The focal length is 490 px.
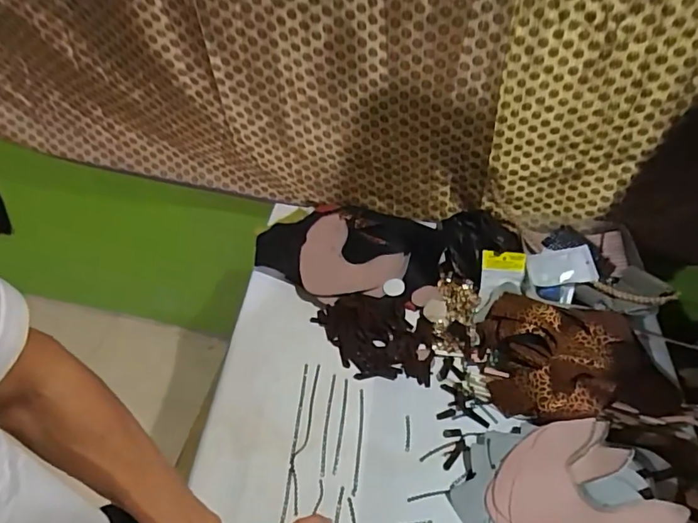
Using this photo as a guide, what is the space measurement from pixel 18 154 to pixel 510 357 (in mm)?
1256

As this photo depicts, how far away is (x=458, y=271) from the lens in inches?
32.11

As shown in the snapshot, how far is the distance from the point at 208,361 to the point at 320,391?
3.539ft

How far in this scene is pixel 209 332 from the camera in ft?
5.444

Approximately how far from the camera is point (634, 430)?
653 mm

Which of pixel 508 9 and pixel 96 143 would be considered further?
pixel 96 143

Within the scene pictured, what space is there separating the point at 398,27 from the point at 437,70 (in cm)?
8.9

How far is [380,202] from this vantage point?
3.304 ft

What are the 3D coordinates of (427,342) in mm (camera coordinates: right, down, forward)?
(124, 128, 766)

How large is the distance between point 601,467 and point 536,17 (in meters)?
0.592

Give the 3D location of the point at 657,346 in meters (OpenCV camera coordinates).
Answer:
(0.504, 0.138, 0.794)

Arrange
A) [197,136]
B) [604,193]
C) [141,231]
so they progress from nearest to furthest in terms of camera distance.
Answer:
[604,193] → [197,136] → [141,231]

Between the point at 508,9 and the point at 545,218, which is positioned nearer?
the point at 508,9

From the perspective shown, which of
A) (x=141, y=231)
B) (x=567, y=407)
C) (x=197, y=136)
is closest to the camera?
(x=567, y=407)

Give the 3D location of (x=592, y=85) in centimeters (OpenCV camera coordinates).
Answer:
(36.2, -26.2, 72.2)

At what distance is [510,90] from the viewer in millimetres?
749

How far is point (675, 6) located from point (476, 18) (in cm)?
24.9

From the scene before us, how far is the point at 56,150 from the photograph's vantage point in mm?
1083

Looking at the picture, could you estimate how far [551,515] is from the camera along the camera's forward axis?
0.581m

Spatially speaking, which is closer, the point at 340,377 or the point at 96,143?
the point at 340,377

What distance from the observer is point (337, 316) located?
0.779 metres

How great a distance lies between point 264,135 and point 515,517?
74.3 centimetres

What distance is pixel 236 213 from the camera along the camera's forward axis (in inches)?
47.38
